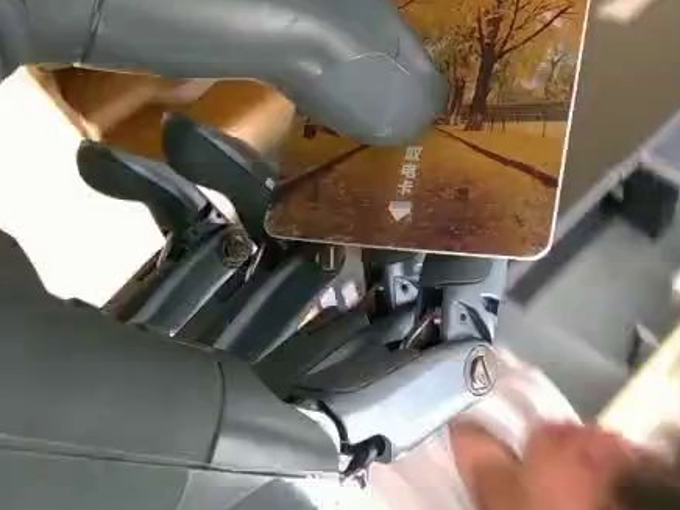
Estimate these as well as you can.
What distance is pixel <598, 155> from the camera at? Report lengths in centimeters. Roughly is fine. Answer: 37
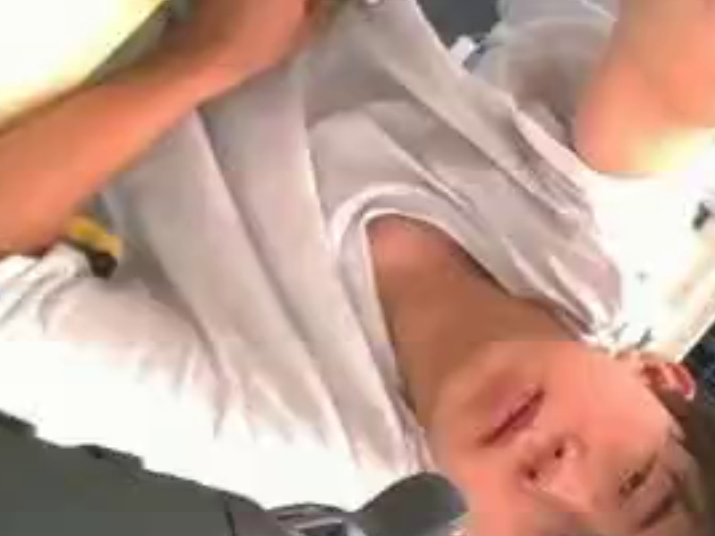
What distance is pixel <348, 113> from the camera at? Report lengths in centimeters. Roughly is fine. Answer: 77
